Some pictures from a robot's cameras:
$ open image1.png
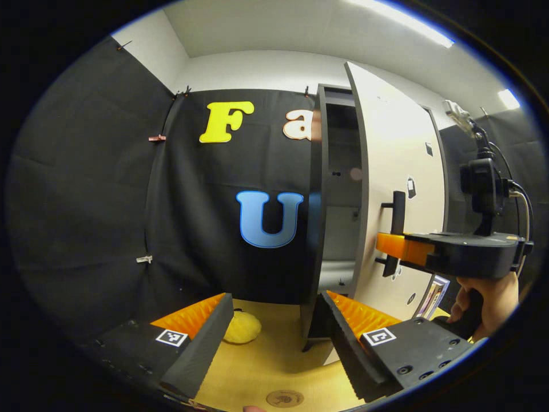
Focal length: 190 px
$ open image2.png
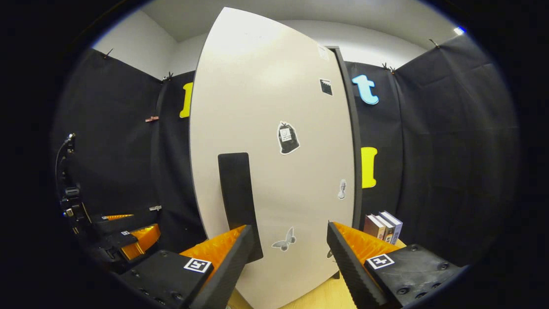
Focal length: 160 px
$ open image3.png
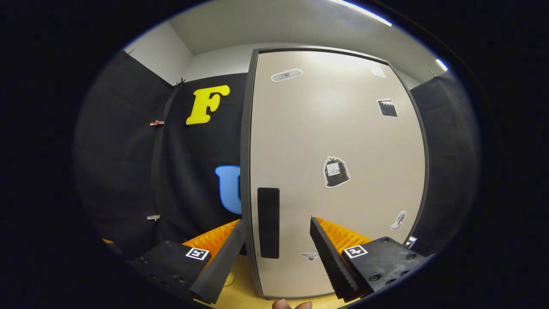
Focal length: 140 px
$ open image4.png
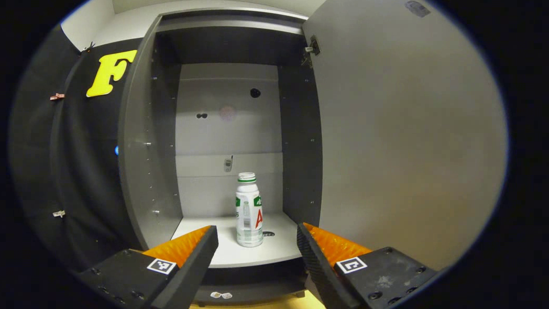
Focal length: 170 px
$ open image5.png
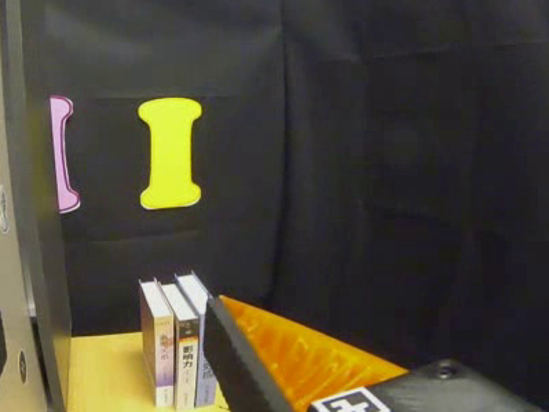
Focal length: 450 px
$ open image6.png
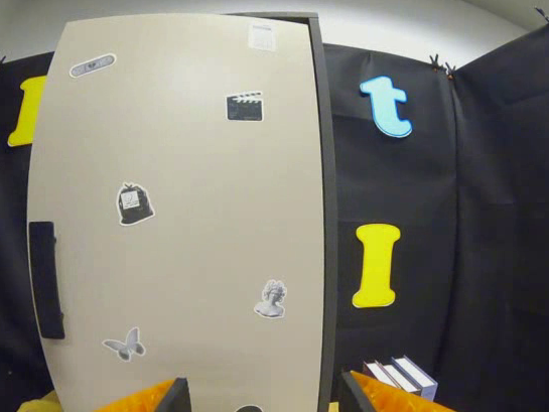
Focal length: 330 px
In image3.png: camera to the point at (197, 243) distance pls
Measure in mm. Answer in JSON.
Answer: {"answer_mm": 75}
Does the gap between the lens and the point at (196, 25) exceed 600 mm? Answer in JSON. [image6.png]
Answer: {"answer": false}
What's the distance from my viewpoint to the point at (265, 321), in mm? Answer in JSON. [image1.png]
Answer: {"answer_mm": 650}
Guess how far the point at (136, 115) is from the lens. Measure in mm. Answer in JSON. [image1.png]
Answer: {"answer_mm": 595}
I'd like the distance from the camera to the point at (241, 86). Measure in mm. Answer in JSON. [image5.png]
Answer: {"answer_mm": 1036}
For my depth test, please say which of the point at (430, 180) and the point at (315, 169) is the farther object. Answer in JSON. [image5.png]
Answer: {"answer": "point at (315, 169)"}
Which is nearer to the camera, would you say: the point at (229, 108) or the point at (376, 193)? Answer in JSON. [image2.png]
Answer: {"answer": "point at (229, 108)"}
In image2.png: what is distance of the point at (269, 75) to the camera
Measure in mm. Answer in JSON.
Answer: {"answer_mm": 209}
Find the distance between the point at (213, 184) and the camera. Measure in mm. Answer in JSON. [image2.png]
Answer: {"answer_mm": 154}
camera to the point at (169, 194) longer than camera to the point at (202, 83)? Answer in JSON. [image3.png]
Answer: {"answer": false}
